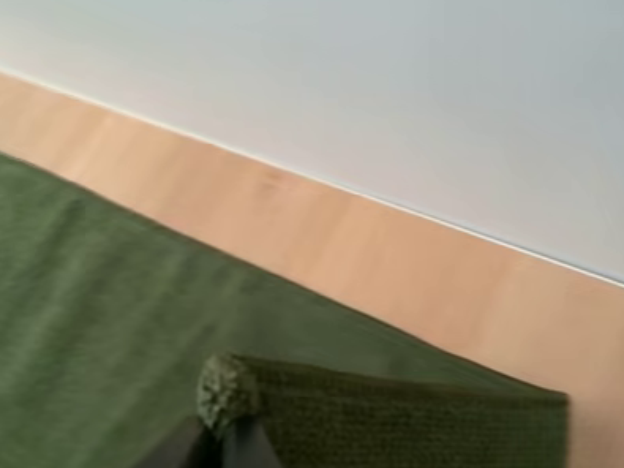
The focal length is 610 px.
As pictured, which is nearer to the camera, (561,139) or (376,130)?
(561,139)

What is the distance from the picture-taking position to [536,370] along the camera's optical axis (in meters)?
0.238

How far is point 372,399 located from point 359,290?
14.7 centimetres

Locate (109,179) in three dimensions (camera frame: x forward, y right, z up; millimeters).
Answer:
(362, -120, 32)

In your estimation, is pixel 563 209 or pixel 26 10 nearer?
pixel 563 209

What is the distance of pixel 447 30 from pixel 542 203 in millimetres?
82

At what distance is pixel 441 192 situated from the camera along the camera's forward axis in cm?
26.5

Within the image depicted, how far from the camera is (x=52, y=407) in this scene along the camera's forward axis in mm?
285

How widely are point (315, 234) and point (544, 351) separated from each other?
11.7 cm

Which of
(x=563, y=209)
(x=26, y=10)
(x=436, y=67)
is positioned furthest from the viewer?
(x=26, y=10)

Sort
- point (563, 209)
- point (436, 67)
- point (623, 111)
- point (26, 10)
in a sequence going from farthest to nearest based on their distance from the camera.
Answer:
1. point (26, 10)
2. point (563, 209)
3. point (436, 67)
4. point (623, 111)

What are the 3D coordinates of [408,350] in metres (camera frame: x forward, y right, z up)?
(0.253, 0.040, -0.048)

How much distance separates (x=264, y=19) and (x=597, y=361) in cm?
17.9

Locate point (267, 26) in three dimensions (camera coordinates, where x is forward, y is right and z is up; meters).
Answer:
(0.230, -0.016, 0.076)

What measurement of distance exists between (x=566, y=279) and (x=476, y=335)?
44 millimetres

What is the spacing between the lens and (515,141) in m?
0.209

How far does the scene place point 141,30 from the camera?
28.7cm

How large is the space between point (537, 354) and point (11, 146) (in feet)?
1.140

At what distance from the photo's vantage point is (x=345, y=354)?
25.9cm

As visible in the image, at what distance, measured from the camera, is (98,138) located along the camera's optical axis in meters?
0.385

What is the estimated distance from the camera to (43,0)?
31.5 cm

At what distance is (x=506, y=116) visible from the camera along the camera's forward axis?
0.660 feet

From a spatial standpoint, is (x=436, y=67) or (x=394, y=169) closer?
(x=436, y=67)
